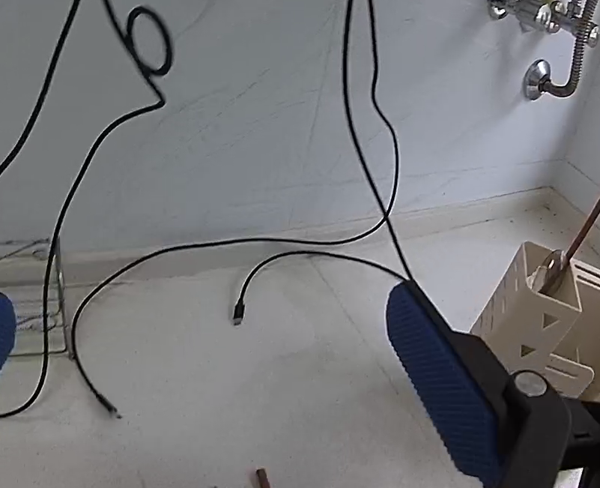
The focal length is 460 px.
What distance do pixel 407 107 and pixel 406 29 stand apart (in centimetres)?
9.8

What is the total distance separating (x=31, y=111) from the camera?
1.077 ft

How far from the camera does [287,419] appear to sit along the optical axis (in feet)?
1.311

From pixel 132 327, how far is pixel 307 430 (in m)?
0.197

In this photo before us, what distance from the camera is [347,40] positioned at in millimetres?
424

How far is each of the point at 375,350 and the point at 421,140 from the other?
26.4 centimetres

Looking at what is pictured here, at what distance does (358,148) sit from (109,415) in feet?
1.258

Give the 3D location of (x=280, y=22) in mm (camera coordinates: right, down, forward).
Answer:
(-12, -197, 380)

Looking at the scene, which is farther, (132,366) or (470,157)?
(470,157)

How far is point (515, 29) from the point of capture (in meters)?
0.521

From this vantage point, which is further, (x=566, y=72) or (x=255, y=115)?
(x=566, y=72)

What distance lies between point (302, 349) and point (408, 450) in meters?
0.152

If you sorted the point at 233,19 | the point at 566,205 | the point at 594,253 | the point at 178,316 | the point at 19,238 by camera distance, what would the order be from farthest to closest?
the point at 566,205, the point at 594,253, the point at 178,316, the point at 19,238, the point at 233,19

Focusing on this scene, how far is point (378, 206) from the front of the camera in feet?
1.985

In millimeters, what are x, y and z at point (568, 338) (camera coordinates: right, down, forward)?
(260, 99, 383)

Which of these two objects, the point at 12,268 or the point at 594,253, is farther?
the point at 594,253

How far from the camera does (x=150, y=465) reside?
0.331 m

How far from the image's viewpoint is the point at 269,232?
545 mm

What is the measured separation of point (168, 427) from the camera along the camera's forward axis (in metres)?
0.363

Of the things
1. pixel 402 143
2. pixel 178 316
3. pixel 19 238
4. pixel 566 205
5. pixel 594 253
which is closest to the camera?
pixel 19 238

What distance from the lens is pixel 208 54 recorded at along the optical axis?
371mm

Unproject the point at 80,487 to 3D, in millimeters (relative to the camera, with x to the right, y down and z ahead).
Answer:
(-157, 200, 297)

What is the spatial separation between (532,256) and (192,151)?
34.3 cm
